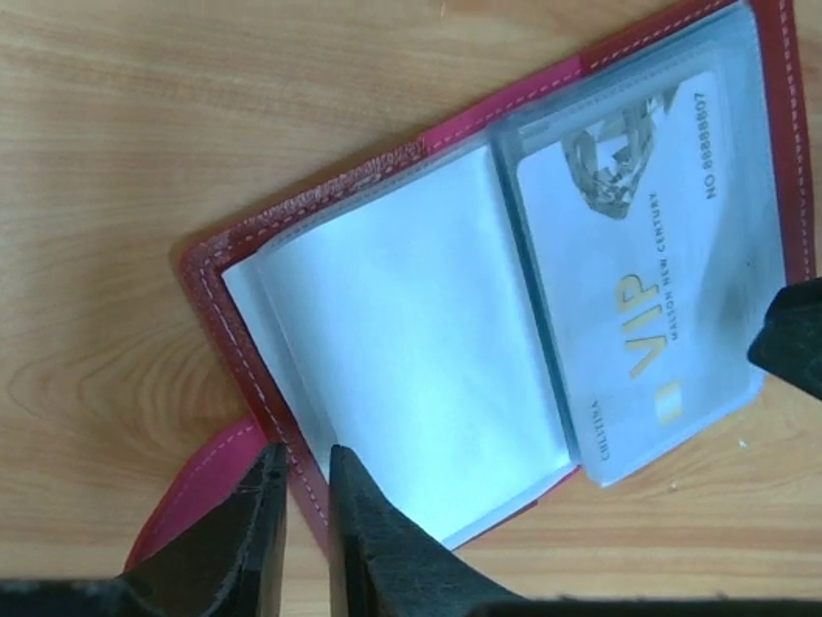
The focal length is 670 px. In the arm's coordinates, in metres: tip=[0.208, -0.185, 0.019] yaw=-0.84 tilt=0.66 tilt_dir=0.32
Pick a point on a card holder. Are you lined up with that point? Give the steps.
Card holder: pixel (485, 310)
Spot straight below the gripper: (294, 444)
Gap right in the image ~ 0.044 m
Gap up in the image ~ 0.031 m
Image right, in the arm's axes = (cos(yaw), sin(yaw)) = (cos(-0.84), sin(-0.84)) = (0.667, -0.745)
Image up, in the arm's axes = (-sin(yaw), cos(yaw)) = (0.745, 0.667)
Move = gap right * image right + gap up * image up = 0.044 * (0.667, -0.745) + 0.031 * (0.745, 0.667) = (0.052, -0.012) m
Target = tip + move = (0.208, -0.185) + (0.052, -0.012) = (0.260, -0.197) m
Length of the move = sqrt(0.052**2 + (-0.012)**2) = 0.053 m
Lined up (within 0.02 m)? 0.053 >= 0.02, so no
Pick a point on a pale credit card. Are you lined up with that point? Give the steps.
Pale credit card: pixel (626, 201)
Spot straight below the gripper: (294, 444)
Gap right in the image ~ 0.074 m
Gap up in the image ~ 0.056 m
Image right, in the arm's axes = (cos(yaw), sin(yaw)) = (cos(-0.84), sin(-0.84)) = (0.667, -0.745)
Image up, in the arm's axes = (-sin(yaw), cos(yaw)) = (0.745, 0.667)
Move = gap right * image right + gap up * image up = 0.074 * (0.667, -0.745) + 0.056 * (0.745, 0.667) = (0.091, -0.018) m
Target = tip + move = (0.208, -0.185) + (0.091, -0.018) = (0.299, -0.203) m
Length of the move = sqrt(0.091**2 + (-0.018)**2) = 0.093 m
Lined up (within 0.02 m)? 0.093 >= 0.02, so no
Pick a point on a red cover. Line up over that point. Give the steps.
Red cover: pixel (205, 260)
Spot straight below the gripper: (294, 444)
Gap right in the image ~ -0.019 m
Gap up in the image ~ 0.043 m
Image right, in the arm's axes = (cos(yaw), sin(yaw)) = (cos(-0.84), sin(-0.84)) = (0.667, -0.745)
Image up, in the arm's axes = (-sin(yaw), cos(yaw)) = (0.745, 0.667)
Move = gap right * image right + gap up * image up = -0.019 * (0.667, -0.745) + 0.043 * (0.745, 0.667) = (0.019, 0.043) m
Target = tip + move = (0.208, -0.185) + (0.019, 0.043) = (0.227, -0.142) m
Length of the move = sqrt(0.019**2 + 0.043**2) = 0.047 m
Lined up before the move (within 0.02 m)? 0.047 >= 0.02, so no
